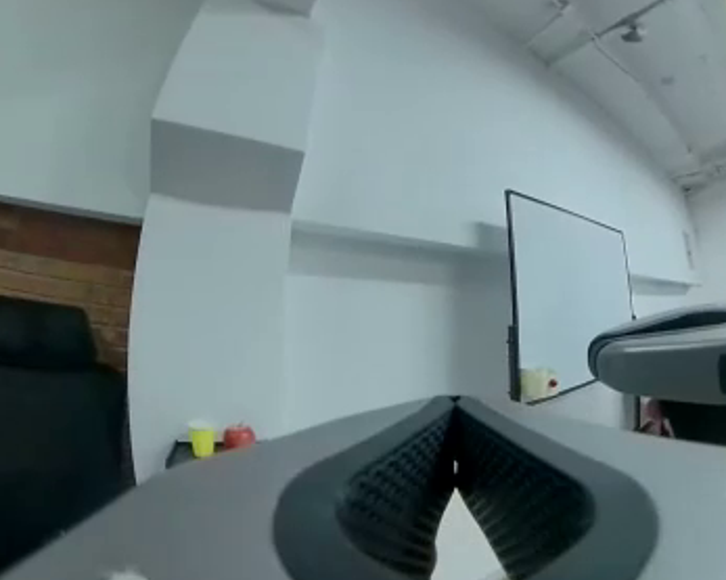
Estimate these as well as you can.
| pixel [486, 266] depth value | 1429 mm. |
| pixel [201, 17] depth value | 692 mm. |
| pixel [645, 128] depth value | 1965 mm. |
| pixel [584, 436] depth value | 68 mm. |
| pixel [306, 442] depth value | 86 mm. |
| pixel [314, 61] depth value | 822 mm. |
